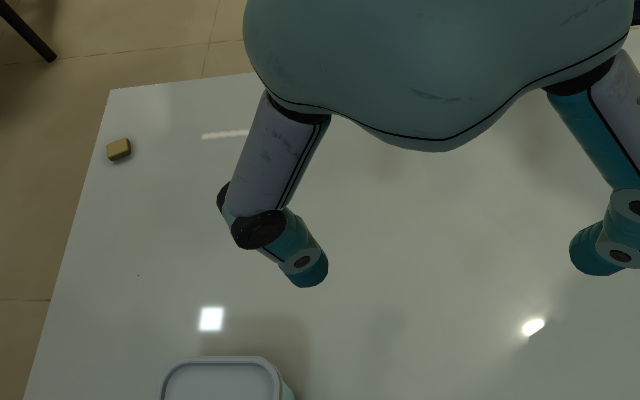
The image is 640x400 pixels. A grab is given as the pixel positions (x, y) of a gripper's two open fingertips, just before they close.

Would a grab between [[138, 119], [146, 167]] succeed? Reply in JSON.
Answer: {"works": false, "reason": "misses"}

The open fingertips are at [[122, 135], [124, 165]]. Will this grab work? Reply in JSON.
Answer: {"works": true}

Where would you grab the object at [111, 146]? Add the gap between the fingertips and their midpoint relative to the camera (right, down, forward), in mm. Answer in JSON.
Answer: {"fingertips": [[119, 136], [122, 165]], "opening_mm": 40, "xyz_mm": [-210, -52, 581]}

